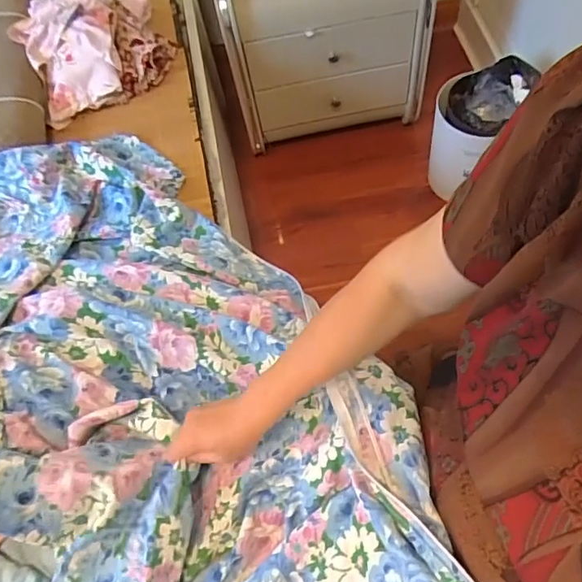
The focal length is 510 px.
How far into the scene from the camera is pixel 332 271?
1276 mm

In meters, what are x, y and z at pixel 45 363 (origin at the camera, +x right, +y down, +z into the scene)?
(-0.327, 0.100, 0.711)

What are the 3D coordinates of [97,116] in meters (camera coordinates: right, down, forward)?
(-0.370, -0.336, 1.034)

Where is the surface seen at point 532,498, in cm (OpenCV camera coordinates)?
(14.8, 12.7, 29.2)

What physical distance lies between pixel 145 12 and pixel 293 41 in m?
0.331

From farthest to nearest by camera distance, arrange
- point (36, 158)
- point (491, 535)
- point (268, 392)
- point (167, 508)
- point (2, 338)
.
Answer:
point (36, 158)
point (2, 338)
point (167, 508)
point (268, 392)
point (491, 535)

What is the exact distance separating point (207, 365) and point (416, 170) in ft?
3.308

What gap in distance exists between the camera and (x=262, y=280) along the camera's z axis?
2.752 feet

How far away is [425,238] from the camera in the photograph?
1.357 ft

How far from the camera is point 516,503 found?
11.87 inches

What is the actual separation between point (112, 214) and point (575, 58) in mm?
797

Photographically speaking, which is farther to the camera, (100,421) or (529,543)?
(100,421)

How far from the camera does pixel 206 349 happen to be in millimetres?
714

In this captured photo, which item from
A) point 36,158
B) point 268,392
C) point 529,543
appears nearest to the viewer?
point 529,543

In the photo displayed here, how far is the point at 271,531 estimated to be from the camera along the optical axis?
60.5cm

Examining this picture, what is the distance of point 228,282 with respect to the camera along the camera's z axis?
0.804 meters

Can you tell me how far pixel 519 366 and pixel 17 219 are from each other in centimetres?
91.3

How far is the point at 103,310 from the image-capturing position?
29.09 inches

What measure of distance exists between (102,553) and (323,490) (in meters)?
0.259

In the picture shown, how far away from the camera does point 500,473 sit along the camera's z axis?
0.305 metres

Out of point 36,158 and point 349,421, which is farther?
point 36,158

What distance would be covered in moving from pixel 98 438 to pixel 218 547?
7.93 inches

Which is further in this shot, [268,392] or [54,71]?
[54,71]
